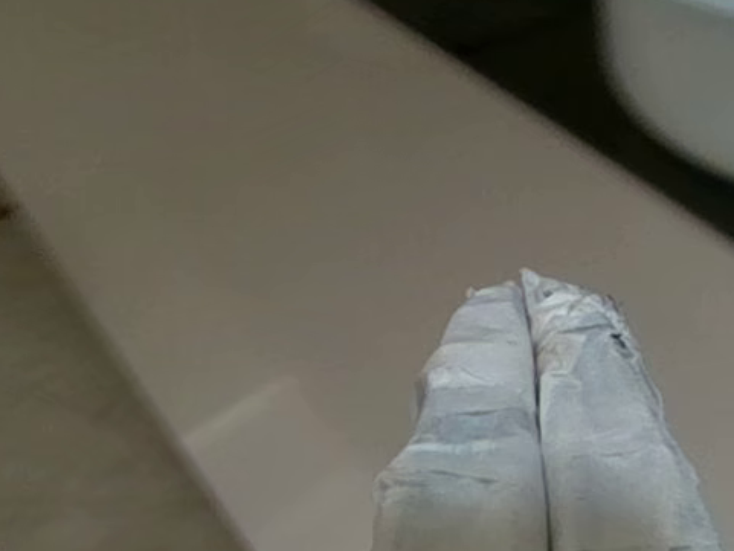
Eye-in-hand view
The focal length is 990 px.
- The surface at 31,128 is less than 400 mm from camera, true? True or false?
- False
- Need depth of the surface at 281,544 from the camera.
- Approx. 407 mm
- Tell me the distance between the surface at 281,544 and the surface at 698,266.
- Approx. 231 mm
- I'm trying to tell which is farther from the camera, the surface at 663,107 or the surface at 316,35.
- The surface at 316,35
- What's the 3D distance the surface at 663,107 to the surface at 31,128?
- Approx. 412 mm
